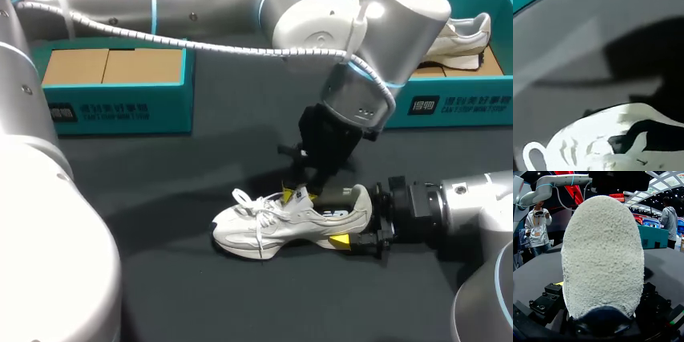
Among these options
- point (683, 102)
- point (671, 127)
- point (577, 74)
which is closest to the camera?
point (671, 127)

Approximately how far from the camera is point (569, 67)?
26.2cm

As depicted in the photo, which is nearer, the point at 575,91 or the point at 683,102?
the point at 683,102

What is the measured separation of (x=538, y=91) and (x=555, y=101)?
47 mm

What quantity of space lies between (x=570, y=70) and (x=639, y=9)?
0.123 metres

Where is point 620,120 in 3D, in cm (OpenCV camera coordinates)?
(2.0, 3.3, 16.4)

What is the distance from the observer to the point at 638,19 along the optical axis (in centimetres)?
20.7

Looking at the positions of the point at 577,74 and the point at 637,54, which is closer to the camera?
the point at 637,54

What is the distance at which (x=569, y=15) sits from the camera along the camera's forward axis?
0.267 metres

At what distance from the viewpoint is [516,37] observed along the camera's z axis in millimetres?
348

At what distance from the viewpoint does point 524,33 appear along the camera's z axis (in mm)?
333

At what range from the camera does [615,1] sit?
0.226 m

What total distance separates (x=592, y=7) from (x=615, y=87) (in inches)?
4.87

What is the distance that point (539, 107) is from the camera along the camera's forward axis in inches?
11.69

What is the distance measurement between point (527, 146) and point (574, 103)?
151mm

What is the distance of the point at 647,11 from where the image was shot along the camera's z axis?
201 mm

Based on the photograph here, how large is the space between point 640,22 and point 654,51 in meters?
0.041

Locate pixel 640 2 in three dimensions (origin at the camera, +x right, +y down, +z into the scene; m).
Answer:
(0.046, -0.107, 0.207)

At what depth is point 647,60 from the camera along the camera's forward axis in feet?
0.654

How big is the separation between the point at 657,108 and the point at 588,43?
12.6cm

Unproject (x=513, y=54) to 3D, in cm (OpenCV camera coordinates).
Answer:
(-18.0, -7.5, 35.2)

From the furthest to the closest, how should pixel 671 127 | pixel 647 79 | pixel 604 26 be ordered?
pixel 604 26
pixel 647 79
pixel 671 127

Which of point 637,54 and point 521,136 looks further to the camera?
point 521,136
